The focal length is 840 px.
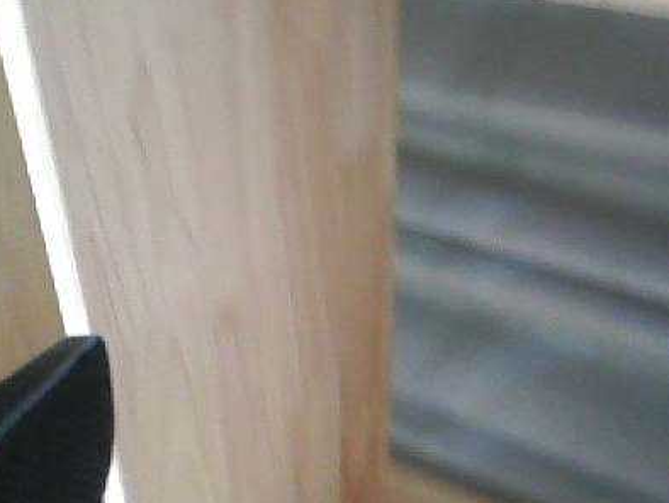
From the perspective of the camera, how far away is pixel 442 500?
76.8cm

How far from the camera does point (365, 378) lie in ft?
2.151

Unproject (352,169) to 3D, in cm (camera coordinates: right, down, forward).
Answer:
(1.2, -5.4, 54.7)

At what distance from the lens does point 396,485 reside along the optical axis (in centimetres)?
77.3

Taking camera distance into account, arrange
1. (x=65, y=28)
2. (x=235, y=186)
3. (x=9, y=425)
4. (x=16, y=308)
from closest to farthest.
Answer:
(x=9, y=425) → (x=65, y=28) → (x=235, y=186) → (x=16, y=308)

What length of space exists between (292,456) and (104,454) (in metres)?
0.472

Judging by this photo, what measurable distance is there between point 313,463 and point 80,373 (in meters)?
0.522

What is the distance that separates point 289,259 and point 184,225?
0.375ft

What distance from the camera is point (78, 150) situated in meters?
0.325

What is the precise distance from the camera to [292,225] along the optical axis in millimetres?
496

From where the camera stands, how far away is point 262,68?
415mm

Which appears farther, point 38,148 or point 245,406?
point 245,406

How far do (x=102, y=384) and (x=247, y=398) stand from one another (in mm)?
396

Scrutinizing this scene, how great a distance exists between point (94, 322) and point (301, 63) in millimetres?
173

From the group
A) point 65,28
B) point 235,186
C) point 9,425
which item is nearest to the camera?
point 9,425

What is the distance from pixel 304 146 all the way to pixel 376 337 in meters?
0.226

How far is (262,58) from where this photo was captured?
0.412m

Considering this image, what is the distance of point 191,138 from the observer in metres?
0.383

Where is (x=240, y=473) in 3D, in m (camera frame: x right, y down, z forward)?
(-0.056, 0.133, 0.527)

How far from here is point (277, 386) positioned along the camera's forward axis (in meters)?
0.535

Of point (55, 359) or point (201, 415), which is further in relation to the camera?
point (201, 415)

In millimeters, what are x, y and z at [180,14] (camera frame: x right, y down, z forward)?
(-63, -98, 348)
